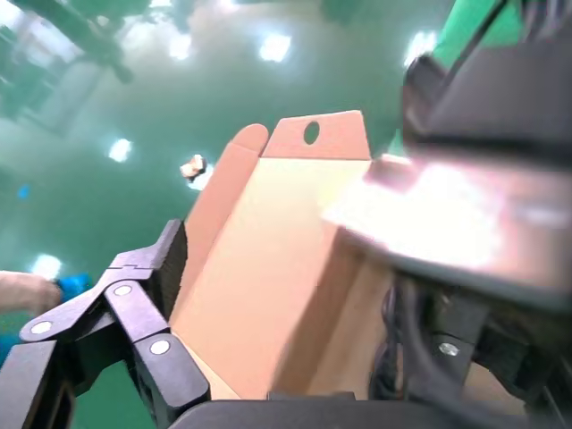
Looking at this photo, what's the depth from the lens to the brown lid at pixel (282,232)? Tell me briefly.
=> It's about 38.7 centimetres away.
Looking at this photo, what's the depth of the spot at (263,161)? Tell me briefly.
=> It's about 45.8 centimetres away.
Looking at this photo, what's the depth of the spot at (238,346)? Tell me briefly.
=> It's about 34.4 centimetres away.
